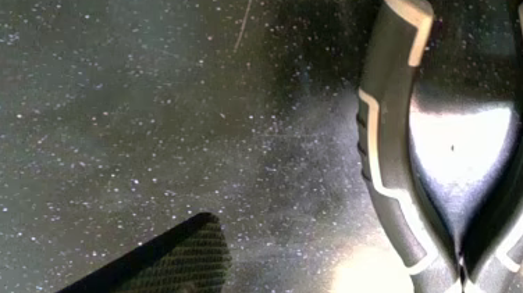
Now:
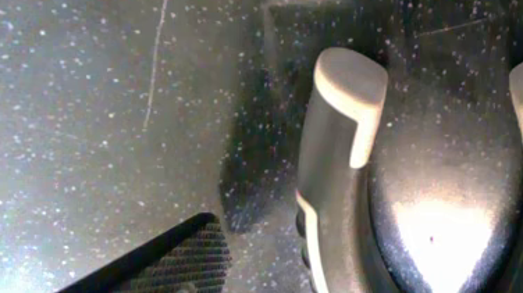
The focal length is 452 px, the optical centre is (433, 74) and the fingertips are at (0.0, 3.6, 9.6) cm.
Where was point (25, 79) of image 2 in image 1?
[147, 7]
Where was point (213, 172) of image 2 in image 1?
[285, 88]
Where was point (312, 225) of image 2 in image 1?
[373, 115]
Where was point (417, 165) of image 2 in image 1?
[446, 83]
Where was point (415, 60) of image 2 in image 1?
out of view
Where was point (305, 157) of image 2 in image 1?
[372, 60]
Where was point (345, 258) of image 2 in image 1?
[397, 143]
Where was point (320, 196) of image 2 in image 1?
[382, 90]
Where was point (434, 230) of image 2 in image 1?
[456, 139]
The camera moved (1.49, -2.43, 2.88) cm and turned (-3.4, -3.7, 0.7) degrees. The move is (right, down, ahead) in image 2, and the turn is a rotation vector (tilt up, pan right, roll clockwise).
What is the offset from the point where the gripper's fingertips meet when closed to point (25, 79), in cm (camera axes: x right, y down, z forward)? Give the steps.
In image 1: (147, 7)
Lens distortion: small
Without the rotation = (147, 7) rotated by (3.4, 3.7, -0.7) degrees = (183, -14)
Shift in x = 183 − 25 = 158 px
Pixels from centre = 183 − 433 = -250 px
Depth = (focal length × move right − pixels from centre × move ahead) ÷ shift = (452 × 1.49 − (-250) × 2.88) ÷ 158 = (673.48 − (-720)) ÷ 158 = 1393.48 ÷ 158 = 8.8 cm
Right of the camera = (x − centre x) × depth ÷ focal length = (25 − 433) × 8.8 ÷ 452 = -7.9 cm
Down from the camera = (y − centre y) × depth ÷ focal length = (79 − 74) × 8.8 ÷ 452 = 0.1 cm
Offset = (right, down, depth) − fingertips = (-7.9, 0.1, 8.8) − (0.0, 3.6, 9.6) = (-7.9, -3.5, -0.8) cm
Between the fingers? no
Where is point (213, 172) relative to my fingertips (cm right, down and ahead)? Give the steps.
In image 1: (285, 88)
Lens distortion: small
Without the rotation = (285, 88) rotated by (3.4, 3.7, -0.7) degrees = (317, 63)
Shift in y = 63 − 172 = -109 px
Pixels from centre = 63 − 74 = -11 px
Depth = (focal length × move down − pixels from centre × move ahead) ÷ shift = (452 × (-2.43) − (-11) × 2.88) ÷ (-109) = (-1098.36 − (-31.68)) ÷ (-109) = -1066.68 ÷ (-109) = 9.8 cm
Right of the camera = (x − centre x) × depth ÷ focal length = (213 − 433) × 9.8 ÷ 452 = -4.8 cm
Down from the camera = (y − centre y) × depth ÷ focal length = (172 − 74) × 9.8 ÷ 452 = 2.1 cm
Offset = (right, down, depth) − fingertips = (-4.8, 2.1, 9.8) − (0.0, 3.6, 9.6) = (-4.8, -1.5, 0.2) cm
Between the fingers? maybe
